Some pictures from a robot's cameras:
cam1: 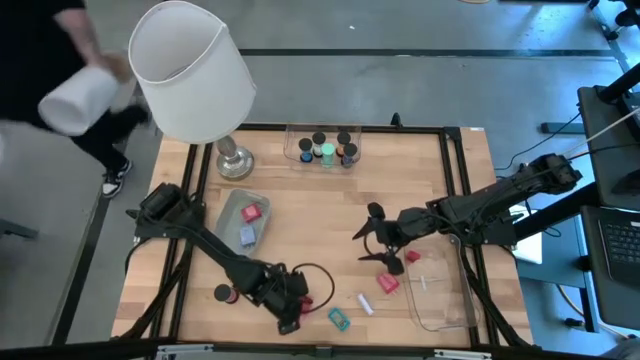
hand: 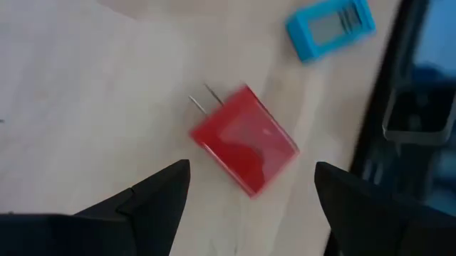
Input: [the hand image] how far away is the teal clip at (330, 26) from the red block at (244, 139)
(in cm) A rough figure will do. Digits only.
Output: 11
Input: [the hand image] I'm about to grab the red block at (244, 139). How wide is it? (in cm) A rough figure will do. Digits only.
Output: 5
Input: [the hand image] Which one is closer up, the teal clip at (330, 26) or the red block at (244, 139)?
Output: red block
